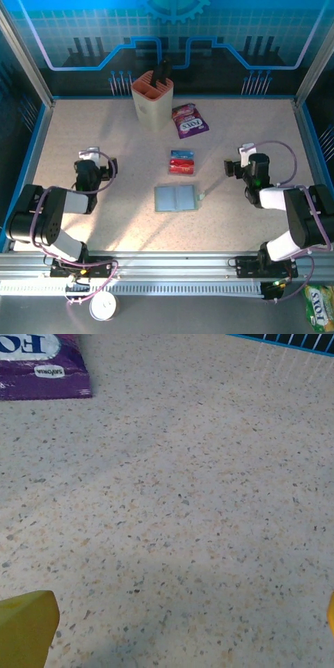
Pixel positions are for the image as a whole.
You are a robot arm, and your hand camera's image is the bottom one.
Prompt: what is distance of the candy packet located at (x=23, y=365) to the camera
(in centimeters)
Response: 23.6cm

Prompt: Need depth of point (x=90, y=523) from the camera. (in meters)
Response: 0.175m

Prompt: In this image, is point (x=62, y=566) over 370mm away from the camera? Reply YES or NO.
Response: NO

